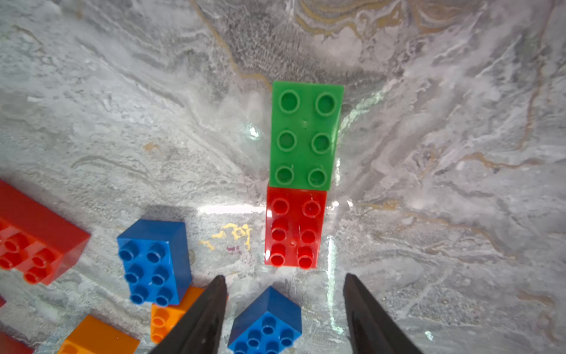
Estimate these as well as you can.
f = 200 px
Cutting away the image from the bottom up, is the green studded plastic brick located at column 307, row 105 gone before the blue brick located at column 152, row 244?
no
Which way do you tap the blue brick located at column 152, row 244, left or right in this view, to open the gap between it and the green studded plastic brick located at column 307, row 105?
left
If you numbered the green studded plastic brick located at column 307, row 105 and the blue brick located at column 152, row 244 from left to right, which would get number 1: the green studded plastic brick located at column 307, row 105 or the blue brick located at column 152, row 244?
the blue brick
